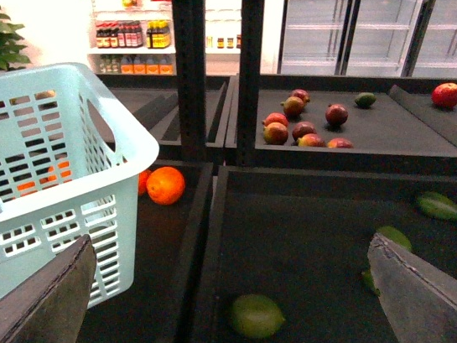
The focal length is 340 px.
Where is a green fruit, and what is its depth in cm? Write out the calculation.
Position in the image: (257, 315)
Endpoints: (231, 316), (283, 316)
Apparent span = 283 − 231 = 52 px
Physical span ≈ 8.2 cm
Distance = focal length × physical span ÷ apparent span = 340 × 8.2 ÷ 52 = 53.6 cm
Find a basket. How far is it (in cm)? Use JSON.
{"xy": [54, 197], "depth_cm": 23.5}
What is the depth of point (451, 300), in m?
0.071
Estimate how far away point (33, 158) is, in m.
0.465
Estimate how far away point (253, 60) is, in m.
0.722
